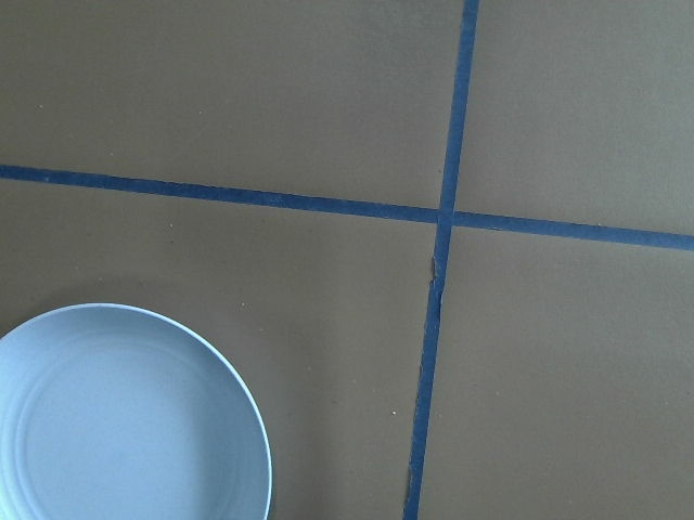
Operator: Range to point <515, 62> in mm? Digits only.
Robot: 346
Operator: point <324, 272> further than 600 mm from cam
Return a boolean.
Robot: False
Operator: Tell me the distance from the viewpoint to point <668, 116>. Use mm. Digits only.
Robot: 342
